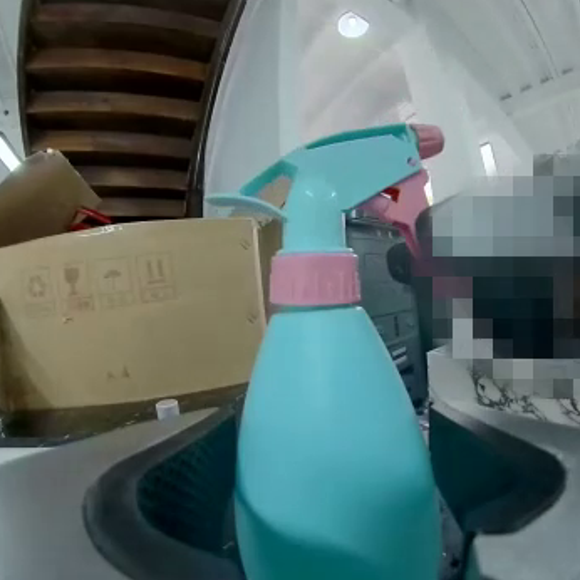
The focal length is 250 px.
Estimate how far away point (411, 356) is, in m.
1.073
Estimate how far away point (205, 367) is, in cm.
37.5
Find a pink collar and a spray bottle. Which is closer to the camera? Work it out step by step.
Pink collar: at (315, 277), depth ≈ 7.3 cm
Spray bottle: at (334, 481), depth ≈ 5.3 cm
Comparison: 5.3 < 7.3
Closer to the camera: spray bottle
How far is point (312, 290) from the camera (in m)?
0.072
